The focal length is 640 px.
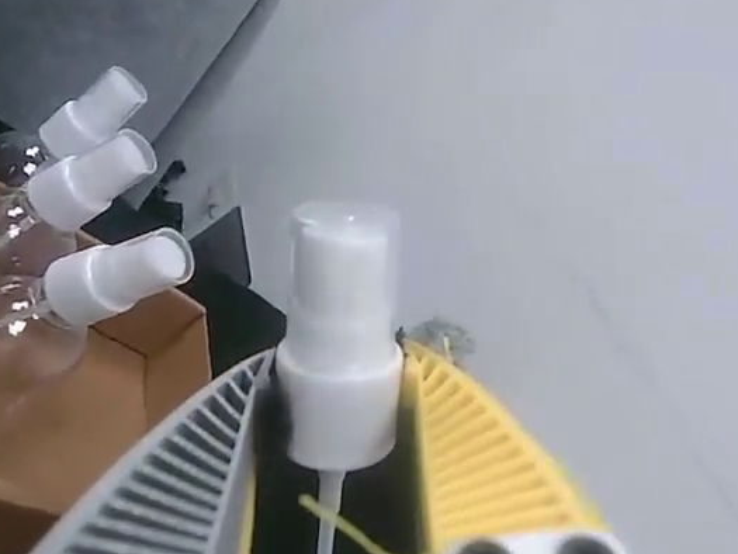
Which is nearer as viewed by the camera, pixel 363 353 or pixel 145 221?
pixel 363 353

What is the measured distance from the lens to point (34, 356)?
0.22 m

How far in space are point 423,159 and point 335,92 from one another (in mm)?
408

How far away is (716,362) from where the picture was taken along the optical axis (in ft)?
2.53

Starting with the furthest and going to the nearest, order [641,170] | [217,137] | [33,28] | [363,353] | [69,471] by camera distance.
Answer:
[217,137] → [641,170] → [33,28] → [69,471] → [363,353]

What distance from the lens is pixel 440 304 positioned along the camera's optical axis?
3.499 ft

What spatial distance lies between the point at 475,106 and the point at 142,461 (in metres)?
1.20

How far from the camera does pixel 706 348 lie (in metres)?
0.79

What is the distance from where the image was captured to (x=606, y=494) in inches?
30.67

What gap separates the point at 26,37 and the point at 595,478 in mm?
766

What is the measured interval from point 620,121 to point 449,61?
0.44 metres

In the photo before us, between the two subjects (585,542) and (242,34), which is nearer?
(585,542)

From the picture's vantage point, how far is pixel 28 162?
0.28m

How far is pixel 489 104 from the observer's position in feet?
3.89

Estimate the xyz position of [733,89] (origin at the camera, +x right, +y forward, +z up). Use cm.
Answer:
(50.5, 88.1, 26.0)

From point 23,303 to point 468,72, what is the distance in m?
1.16

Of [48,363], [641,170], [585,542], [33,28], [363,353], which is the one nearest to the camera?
[585,542]

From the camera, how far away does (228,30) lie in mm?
605

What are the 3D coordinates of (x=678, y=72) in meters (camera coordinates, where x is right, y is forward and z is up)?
(0.460, 0.945, 0.304)

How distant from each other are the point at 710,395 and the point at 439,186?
59.4cm

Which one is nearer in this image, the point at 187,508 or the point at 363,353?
the point at 187,508

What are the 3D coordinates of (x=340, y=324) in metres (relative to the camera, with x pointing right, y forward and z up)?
(-0.005, 0.112, -0.008)

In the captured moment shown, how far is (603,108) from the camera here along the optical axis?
101.5 centimetres
